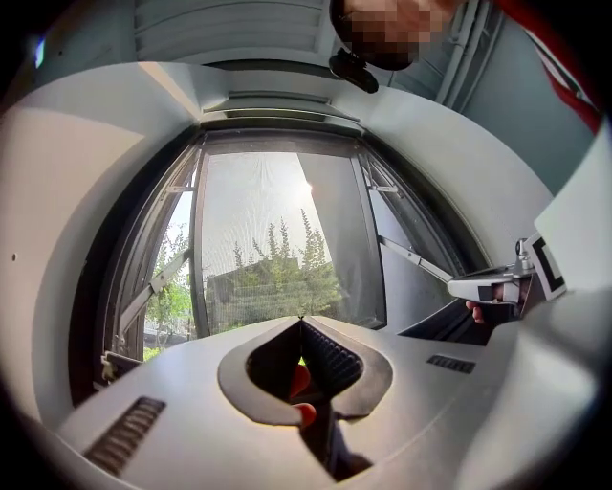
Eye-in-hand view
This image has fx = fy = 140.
- How far is pixel x=353, y=120 from me, looking through this camera?
- roughly 57.0 centimeters
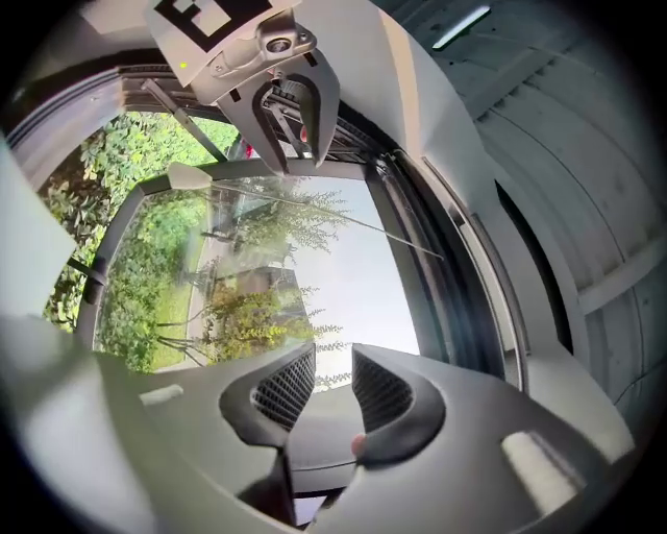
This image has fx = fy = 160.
- How far is pixel x=262, y=210 from me, looking through this camera?
- roughly 34.1 centimeters
